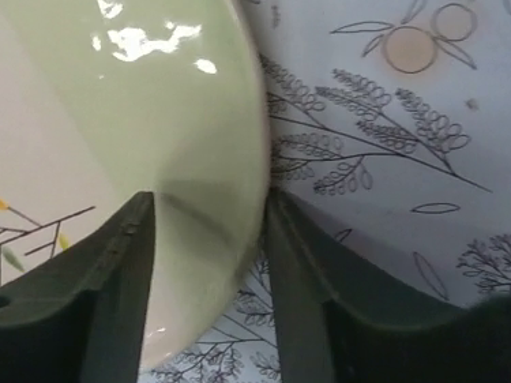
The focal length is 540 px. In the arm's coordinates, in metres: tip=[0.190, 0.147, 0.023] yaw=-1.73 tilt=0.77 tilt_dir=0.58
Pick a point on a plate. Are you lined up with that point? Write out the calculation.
Plate: at (17, 49)
Where the gripper would land if lowered straight down: (211, 202)
Gap right in the image ≈ -0.058 m
Gap up in the image ≈ 0.039 m
Image right, in the arm's axes = (cos(yaw), sin(yaw)) = (cos(-1.73), sin(-1.73)) = (-0.159, -0.987)
Image up, in the arm's axes = (-sin(yaw), cos(yaw)) = (0.987, -0.159)
Move = gap right · image right + gap up · image up = -0.058 · (-0.159, -0.987) + 0.039 · (0.987, -0.159) = (0.048, 0.051) m
Target = tip + move = (0.190, 0.147) + (0.048, 0.051) = (0.238, 0.198) m
Length of the move = √(0.048² + 0.051²) = 0.070 m
Lined up (within 0.02 m)? 0.070 ≥ 0.02, so no
